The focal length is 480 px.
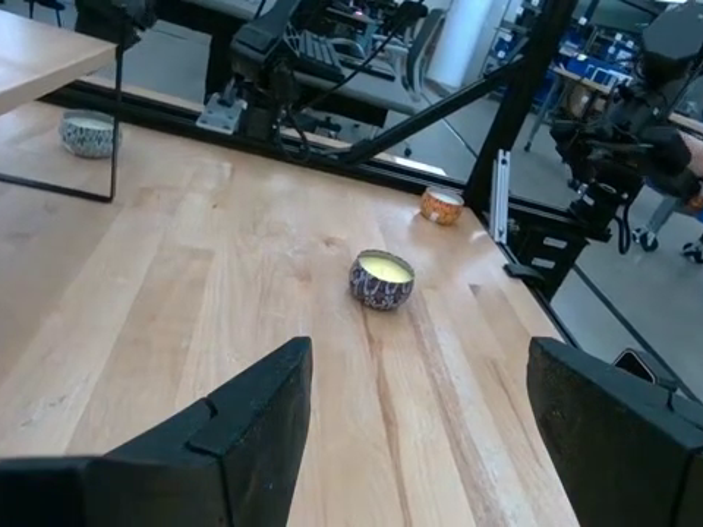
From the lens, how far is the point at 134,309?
14.24 inches

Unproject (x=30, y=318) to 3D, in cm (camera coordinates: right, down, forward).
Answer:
(-21.8, 3.7, 32.8)

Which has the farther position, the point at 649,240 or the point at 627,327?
the point at 649,240

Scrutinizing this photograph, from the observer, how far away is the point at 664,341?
239.2 centimetres

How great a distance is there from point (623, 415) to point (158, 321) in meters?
0.34

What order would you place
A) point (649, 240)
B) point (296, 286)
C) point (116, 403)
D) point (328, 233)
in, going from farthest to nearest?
1. point (649, 240)
2. point (328, 233)
3. point (296, 286)
4. point (116, 403)

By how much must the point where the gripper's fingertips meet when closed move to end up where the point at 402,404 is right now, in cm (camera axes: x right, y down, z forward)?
(2.4, 8.6, 24.6)

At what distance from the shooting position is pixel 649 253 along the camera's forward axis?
3.50 m

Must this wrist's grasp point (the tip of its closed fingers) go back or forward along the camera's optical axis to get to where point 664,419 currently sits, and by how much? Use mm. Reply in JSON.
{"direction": "back", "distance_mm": 45}

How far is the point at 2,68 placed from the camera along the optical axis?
0.944 feet

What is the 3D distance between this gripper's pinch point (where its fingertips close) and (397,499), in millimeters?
217

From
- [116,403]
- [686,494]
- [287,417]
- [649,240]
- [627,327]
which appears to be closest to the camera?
[686,494]

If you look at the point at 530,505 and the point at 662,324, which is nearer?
the point at 530,505

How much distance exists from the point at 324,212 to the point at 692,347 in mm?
2653

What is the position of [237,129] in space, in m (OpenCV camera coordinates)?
(-0.166, -0.197, 0.704)

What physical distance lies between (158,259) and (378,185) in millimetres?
399

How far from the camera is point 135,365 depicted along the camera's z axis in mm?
318

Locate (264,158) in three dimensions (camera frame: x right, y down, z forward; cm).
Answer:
(-12.6, -15.2, 69.6)

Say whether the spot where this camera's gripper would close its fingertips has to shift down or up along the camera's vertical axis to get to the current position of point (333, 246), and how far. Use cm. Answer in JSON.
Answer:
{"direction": "up", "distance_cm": 3.9}

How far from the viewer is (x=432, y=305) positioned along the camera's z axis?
48.7 cm

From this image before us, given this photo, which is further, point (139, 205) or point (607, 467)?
point (139, 205)

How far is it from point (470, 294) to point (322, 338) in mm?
210

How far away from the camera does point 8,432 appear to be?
0.26m

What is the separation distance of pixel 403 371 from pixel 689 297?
340.0 cm

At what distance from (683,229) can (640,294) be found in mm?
1157

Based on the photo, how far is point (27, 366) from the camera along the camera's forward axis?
0.29m

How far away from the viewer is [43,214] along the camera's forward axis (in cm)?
43.2
